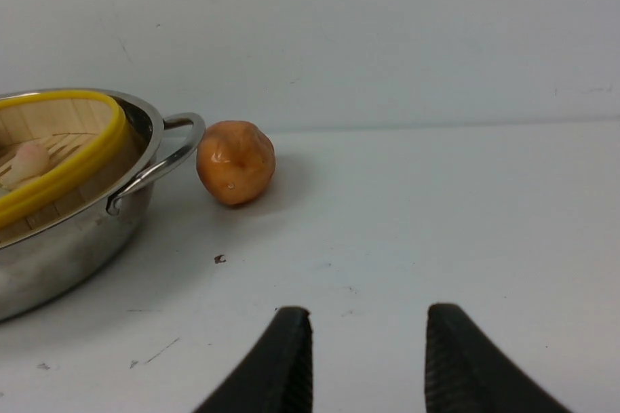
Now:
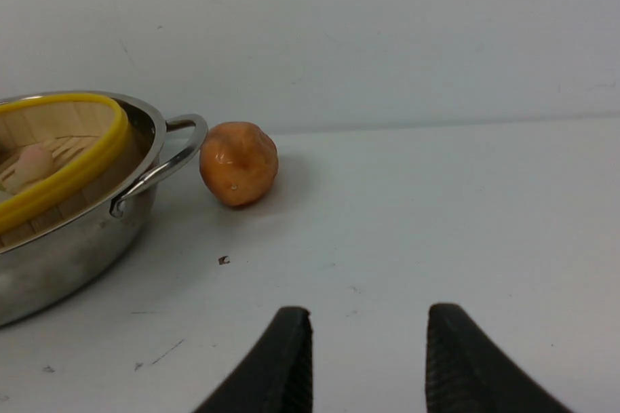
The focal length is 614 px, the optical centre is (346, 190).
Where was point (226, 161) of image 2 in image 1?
[224, 159]
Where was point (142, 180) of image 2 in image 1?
[139, 177]
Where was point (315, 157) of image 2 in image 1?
[312, 157]
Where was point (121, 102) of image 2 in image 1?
[118, 100]
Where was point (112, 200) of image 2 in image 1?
[109, 197]
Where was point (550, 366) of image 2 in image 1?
[545, 367]
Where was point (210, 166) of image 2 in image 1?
[207, 165]
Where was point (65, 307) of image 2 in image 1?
[60, 304]
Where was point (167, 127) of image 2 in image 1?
[164, 125]
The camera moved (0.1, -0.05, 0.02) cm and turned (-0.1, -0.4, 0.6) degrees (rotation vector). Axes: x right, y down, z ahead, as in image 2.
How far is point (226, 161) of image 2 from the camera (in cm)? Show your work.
Match in image 1: (224, 159)
Lens distortion: small
With the camera's turn undone = (224, 159) rotated by (0.1, 0.4, -0.6) degrees = (228, 159)
Parallax in x = 228 - 226 = 2 px, too small to triangulate
Depth ≈ 44.6 cm
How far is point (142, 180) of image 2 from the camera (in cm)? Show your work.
Match in image 1: (139, 177)
Lens distortion: small
With the camera's turn undone = (139, 177) rotated by (0.1, 0.4, -0.6) degrees = (144, 178)
Parallax in x = 144 - 142 = 2 px, too small to triangulate
Depth ≈ 39.1 cm
